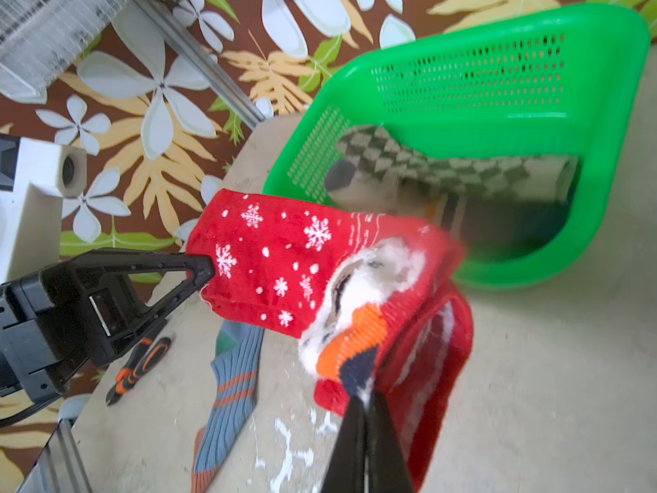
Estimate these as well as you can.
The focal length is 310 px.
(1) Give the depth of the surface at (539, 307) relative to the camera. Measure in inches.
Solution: approx. 10.1 in
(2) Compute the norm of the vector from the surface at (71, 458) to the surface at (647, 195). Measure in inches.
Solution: approx. 34.4 in
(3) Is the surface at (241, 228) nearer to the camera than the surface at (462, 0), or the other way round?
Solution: the surface at (241, 228)
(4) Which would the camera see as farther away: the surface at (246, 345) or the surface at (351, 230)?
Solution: the surface at (246, 345)
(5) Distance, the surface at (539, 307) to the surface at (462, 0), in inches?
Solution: approx. 14.5 in
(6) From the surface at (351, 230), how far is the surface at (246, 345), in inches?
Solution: approx. 12.0 in
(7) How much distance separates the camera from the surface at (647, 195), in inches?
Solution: approx. 9.5 in
